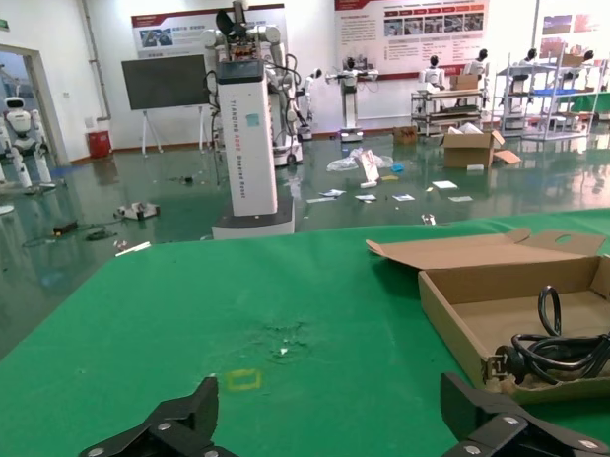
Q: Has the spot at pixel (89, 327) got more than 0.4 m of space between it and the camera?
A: yes
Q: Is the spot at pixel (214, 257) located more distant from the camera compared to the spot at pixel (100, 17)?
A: no
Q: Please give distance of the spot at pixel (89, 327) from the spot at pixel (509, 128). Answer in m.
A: It's about 6.12 m.
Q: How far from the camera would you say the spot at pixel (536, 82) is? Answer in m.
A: Estimated at 5.26 m.
